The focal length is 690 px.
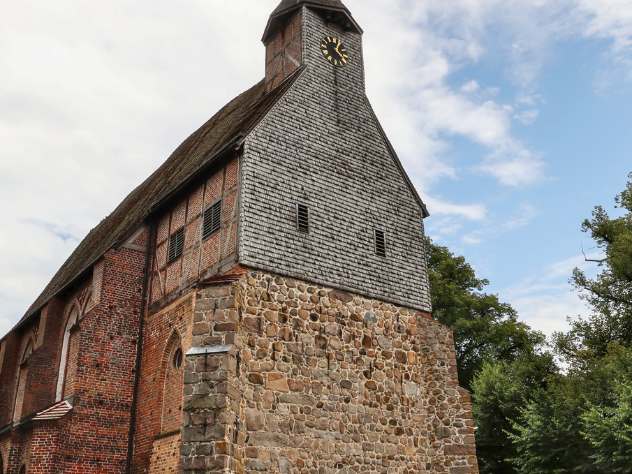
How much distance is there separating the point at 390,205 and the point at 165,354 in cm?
672

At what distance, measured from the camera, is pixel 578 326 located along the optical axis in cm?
2775

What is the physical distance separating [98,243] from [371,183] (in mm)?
12026

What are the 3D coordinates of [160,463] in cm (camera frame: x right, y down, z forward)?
(-323, 467, 1405)

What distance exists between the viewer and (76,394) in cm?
1539

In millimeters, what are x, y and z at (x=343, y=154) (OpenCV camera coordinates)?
(681, -2078, 17478)

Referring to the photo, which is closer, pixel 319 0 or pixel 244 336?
pixel 244 336

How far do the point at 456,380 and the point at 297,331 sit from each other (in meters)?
4.35

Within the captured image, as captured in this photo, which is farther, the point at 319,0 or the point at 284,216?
the point at 319,0

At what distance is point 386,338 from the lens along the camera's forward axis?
15.8 metres

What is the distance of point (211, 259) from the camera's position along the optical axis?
15.0m

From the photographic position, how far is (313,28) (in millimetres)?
19164

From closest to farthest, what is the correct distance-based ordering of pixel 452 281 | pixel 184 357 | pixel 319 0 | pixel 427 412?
pixel 184 357, pixel 427 412, pixel 319 0, pixel 452 281

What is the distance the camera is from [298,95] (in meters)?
17.4

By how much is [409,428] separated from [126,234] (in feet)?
28.8

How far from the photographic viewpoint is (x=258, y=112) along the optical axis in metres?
16.9

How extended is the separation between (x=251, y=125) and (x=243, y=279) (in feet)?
13.4

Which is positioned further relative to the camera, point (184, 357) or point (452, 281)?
point (452, 281)

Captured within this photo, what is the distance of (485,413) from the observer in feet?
86.1

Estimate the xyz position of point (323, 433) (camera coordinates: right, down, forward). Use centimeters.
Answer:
(14, 393, 1386)

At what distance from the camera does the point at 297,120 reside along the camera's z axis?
1691cm

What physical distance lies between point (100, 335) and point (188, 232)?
3.21 meters

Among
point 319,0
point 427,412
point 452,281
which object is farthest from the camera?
point 452,281
